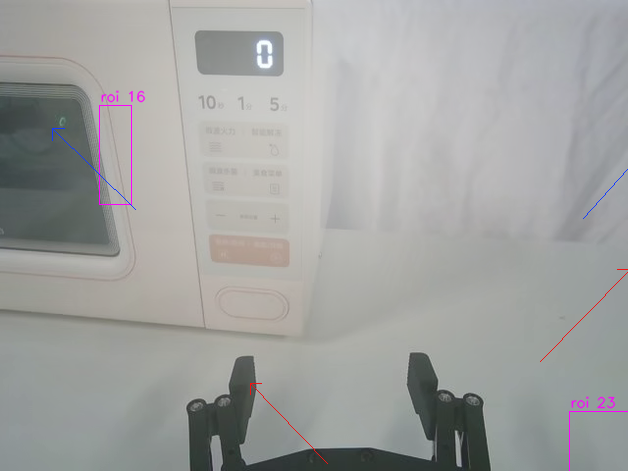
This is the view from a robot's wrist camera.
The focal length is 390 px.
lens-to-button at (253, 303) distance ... 300 millimeters
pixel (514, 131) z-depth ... 549 millimeters
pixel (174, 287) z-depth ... 303 millimeters
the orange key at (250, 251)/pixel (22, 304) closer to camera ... the orange key at (250, 251)
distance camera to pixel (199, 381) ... 282 millimeters
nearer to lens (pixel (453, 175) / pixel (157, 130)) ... pixel (157, 130)
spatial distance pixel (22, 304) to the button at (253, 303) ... 207 millimeters
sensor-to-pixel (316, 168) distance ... 284 millimeters
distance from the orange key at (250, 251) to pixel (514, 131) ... 458 millimeters
